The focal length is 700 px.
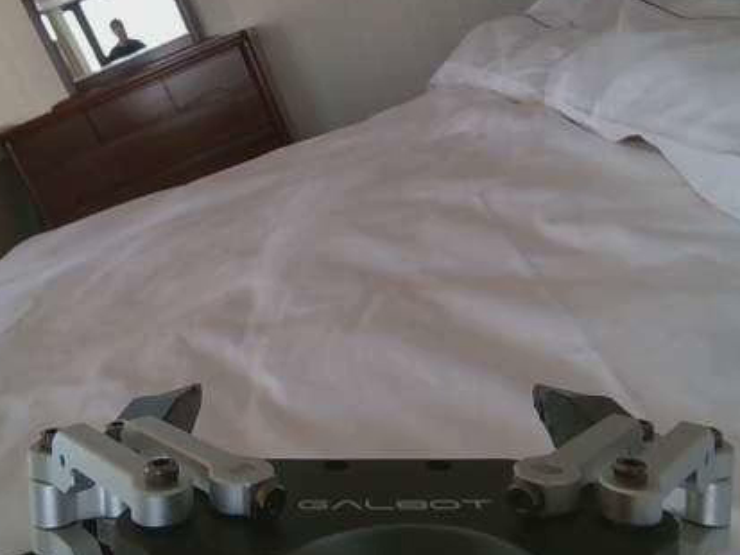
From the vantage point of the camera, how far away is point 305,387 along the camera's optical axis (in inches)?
21.66

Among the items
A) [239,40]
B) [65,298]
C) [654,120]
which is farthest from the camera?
[239,40]

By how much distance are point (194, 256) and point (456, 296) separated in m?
0.47

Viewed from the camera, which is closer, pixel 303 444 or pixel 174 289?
pixel 303 444

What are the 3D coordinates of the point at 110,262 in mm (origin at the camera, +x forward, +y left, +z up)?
(1064, 402, 24)

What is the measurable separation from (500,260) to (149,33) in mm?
3037

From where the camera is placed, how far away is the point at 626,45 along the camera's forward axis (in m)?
0.73

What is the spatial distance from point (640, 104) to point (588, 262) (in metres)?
0.20

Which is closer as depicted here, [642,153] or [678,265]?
[678,265]

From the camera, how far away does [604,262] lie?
1.792ft

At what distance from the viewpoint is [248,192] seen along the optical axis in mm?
1184

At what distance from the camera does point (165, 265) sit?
95.1 cm

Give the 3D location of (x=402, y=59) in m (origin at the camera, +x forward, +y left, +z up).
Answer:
(3.365, -0.154, 1.058)

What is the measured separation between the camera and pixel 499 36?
138.2 centimetres

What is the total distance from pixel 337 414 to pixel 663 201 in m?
0.33

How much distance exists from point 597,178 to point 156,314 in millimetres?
498

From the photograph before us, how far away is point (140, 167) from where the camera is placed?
2966mm

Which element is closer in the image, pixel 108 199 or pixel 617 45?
pixel 617 45

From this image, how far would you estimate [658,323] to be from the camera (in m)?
0.46

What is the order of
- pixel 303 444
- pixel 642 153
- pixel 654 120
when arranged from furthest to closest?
pixel 642 153 > pixel 654 120 > pixel 303 444

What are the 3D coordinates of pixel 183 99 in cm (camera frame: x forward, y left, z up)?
(288.8, 78.8, 75.3)

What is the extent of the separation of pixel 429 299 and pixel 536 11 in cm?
109.5

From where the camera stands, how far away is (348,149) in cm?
121.6
